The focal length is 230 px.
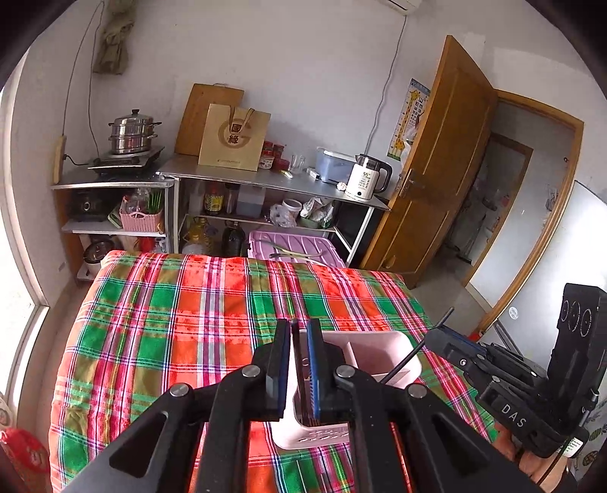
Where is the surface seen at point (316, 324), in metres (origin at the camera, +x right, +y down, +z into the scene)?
(0.008, 0.029, 0.114)

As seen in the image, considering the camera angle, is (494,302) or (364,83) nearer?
(364,83)

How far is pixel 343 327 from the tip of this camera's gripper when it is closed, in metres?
0.328

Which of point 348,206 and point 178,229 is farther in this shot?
point 348,206

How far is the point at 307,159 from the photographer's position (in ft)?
4.593

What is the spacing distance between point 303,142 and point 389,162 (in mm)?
688

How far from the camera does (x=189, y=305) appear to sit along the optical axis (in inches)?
14.74

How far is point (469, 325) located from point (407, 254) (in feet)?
3.653

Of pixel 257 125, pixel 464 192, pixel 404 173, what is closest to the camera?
pixel 257 125

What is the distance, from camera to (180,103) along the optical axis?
38.18 inches

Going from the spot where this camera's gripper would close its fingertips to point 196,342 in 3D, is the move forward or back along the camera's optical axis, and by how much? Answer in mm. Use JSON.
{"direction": "forward", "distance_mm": 190}

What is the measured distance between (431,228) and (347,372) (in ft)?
5.883

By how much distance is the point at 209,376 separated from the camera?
283 mm

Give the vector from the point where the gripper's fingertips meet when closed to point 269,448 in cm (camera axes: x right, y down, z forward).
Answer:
(-3.8, 19.4, 9.4)

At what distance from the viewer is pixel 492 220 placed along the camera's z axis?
283.5cm

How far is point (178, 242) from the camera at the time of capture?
3.519 feet

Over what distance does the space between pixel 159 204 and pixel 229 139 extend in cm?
45.8

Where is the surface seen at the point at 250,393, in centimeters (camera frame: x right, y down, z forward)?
(-1.7, 4.5, 7.2)

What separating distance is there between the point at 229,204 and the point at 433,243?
1.566m

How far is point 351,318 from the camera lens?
18.32 inches

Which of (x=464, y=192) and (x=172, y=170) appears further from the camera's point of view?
(x=464, y=192)

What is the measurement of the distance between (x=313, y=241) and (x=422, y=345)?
1.343 metres

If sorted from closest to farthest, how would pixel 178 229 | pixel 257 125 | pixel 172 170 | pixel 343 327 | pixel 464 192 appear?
1. pixel 343 327
2. pixel 172 170
3. pixel 257 125
4. pixel 178 229
5. pixel 464 192

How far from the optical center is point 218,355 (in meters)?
0.316

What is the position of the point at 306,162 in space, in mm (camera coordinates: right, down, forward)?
(37, -667, 1415)

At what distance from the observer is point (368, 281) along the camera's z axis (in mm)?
585

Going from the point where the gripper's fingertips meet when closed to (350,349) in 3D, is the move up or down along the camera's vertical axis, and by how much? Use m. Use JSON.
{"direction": "down", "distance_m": 0.061}
